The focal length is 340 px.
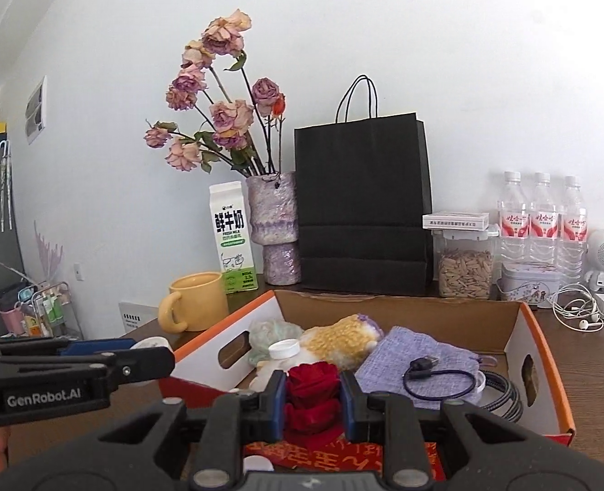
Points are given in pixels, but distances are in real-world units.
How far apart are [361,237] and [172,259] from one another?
2.250ft

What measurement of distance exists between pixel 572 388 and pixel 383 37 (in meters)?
0.71

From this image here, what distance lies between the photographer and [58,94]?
1.32 metres

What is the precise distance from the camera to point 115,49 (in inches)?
40.97

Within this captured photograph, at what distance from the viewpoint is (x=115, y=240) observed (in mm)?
1206

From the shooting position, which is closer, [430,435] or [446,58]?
[430,435]

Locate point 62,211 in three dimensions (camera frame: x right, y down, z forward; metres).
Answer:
(-1.237, -0.227, 1.437)

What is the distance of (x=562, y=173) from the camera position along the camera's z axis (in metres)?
0.50

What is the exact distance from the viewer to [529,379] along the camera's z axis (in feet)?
0.77

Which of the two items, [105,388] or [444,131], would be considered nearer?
[105,388]

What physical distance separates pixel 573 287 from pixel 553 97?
372 millimetres

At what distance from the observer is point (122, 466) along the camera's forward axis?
48 mm

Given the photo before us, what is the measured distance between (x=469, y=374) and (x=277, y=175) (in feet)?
1.77

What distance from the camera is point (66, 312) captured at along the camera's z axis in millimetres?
1574

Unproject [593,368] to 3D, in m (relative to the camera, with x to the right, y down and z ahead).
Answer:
(0.350, 0.129, 0.273)

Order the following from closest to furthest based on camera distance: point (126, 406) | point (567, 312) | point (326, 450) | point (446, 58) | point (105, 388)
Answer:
point (105, 388) < point (326, 450) < point (126, 406) < point (567, 312) < point (446, 58)

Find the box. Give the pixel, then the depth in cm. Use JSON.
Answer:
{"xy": [540, 334], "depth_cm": 24.3}

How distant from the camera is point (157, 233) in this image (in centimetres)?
106.5
